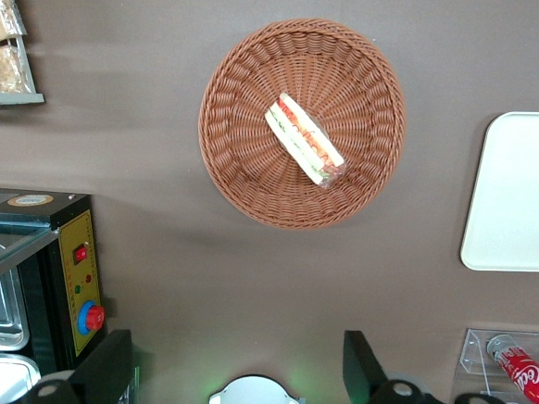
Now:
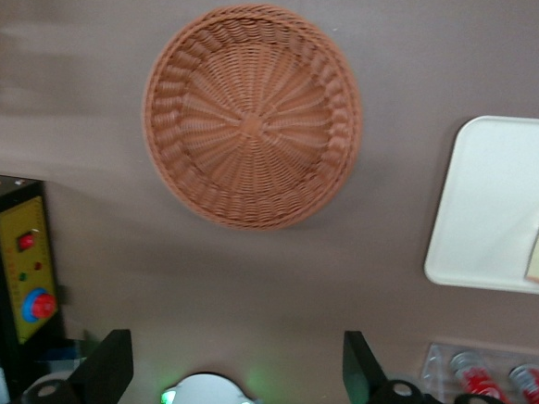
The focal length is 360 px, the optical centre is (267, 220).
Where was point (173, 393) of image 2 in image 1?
[219, 398]
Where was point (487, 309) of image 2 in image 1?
[519, 292]
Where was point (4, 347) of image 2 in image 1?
[63, 361]
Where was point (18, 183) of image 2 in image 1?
[70, 197]
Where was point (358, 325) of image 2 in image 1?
[397, 315]
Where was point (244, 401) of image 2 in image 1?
[290, 401]
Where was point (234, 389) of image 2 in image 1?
[280, 390]
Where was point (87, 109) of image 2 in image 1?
[137, 123]
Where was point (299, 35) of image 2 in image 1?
[348, 45]
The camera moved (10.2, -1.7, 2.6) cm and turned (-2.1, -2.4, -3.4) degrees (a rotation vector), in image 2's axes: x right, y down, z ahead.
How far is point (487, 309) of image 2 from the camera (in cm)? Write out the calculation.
Same point in image 1: (519, 292)
Lens distortion: small
Corrected for the turn = (519, 292) rotated by (2.1, 2.4, 3.4) degrees = (536, 296)
Shift in x = 536 - 487 = 49 px
Pixels from centre = 536 - 267 = 269 px
Depth = (focal length · move right - pixels from centre · move ahead) / shift = (360 · 10.2 - 269 · 2.6) / 49 = (3672 - 699.4) / 49 = 2972.6 / 49 = 60.7 cm
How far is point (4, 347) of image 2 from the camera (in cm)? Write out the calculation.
Same point in image 1: (63, 361)
Lens distortion: small
Corrected for the turn = (63, 361) rotated by (2.1, 2.4, 3.4) degrees = (78, 332)
Shift in x = 78 - 4 = 74 px
Pixels from centre = 78 - 267 = -189 px
Depth = (focal length · move right - pixels from centre · move ahead) / shift = (360 · 10.2 - (-189) · 2.6) / 74 = (3672 - (-491.4)) / 74 = 4163.4 / 74 = 56.3 cm
